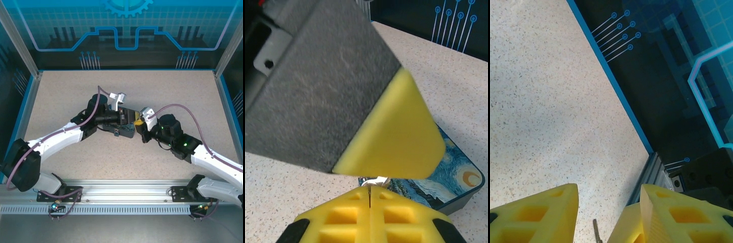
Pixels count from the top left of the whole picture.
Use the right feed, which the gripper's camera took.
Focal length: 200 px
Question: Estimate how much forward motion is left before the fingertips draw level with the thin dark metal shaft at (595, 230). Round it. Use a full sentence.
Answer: Along where the gripper points, the separation between its tips and the thin dark metal shaft at (595, 230) is 17 centimetres.

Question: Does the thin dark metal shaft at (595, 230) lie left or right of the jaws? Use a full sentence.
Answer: Compared with the jaws, the thin dark metal shaft at (595, 230) is off to the left.

